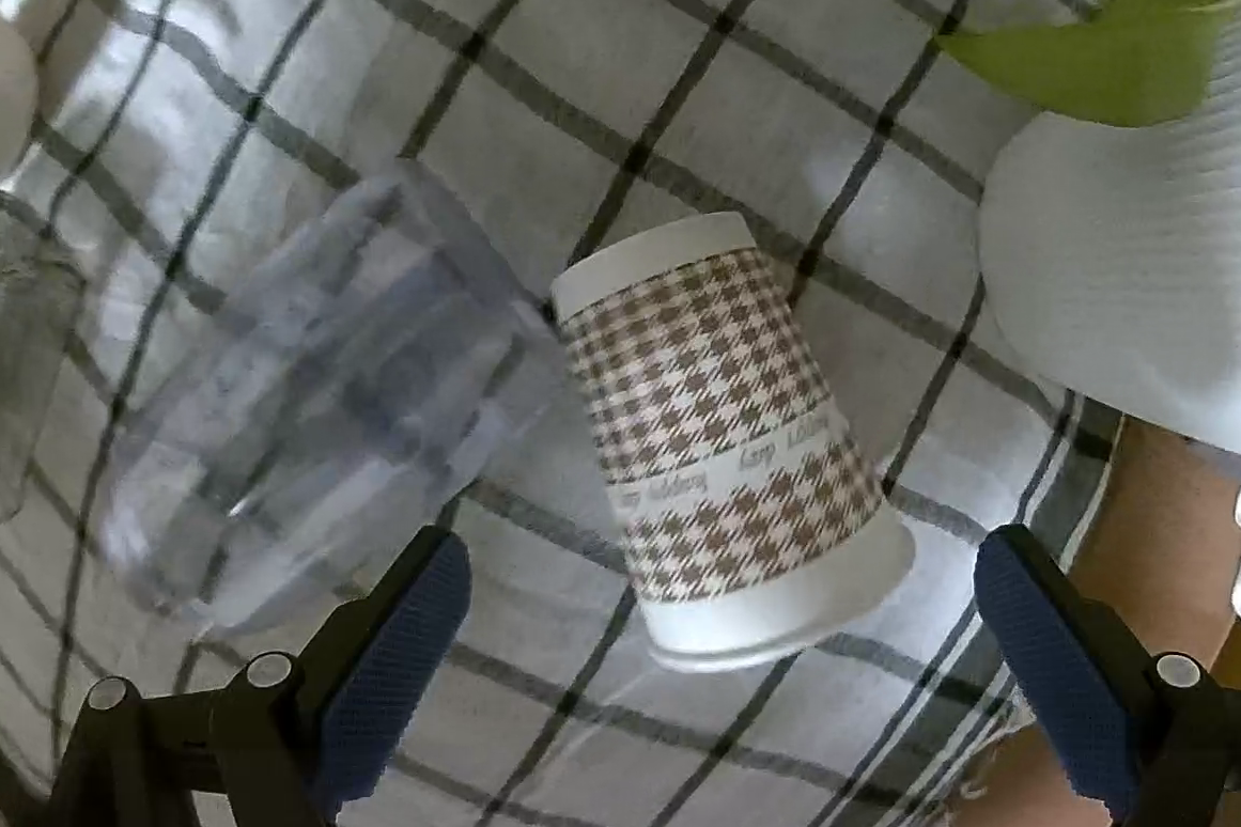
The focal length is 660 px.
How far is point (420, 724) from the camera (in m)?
0.174
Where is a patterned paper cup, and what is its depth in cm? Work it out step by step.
Pixel: (762, 536)
Opposite edges: (663, 226), (800, 648)
Apparent span = √((800 - 663)² + (648 - 226)²) = 444 px
Real span ≈ 9.5 cm
Depth = focal length × real span / apparent span = 660 × 9.5 / 444 = 14.1 cm
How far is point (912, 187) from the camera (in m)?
0.208
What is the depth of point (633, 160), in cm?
18.5
